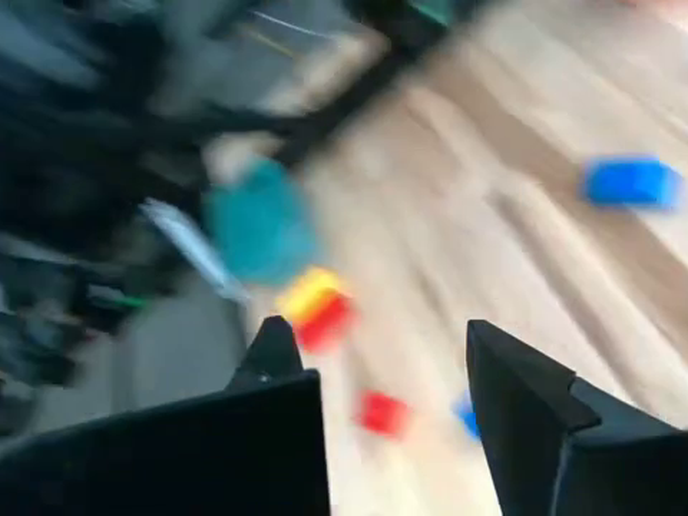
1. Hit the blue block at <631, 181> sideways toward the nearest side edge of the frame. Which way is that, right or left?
right
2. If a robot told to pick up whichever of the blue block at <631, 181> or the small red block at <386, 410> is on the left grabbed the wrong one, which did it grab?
the blue block
